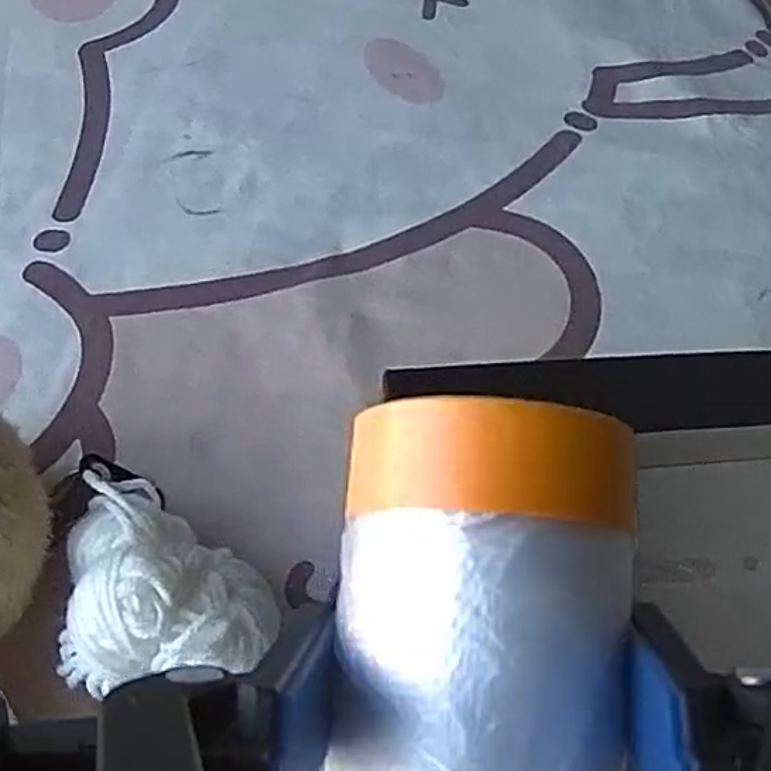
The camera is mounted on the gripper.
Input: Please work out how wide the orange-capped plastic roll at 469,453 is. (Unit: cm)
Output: 1.5
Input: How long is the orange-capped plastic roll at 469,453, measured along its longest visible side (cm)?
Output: 3.8
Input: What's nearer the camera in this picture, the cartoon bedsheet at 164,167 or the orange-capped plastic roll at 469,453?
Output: orange-capped plastic roll
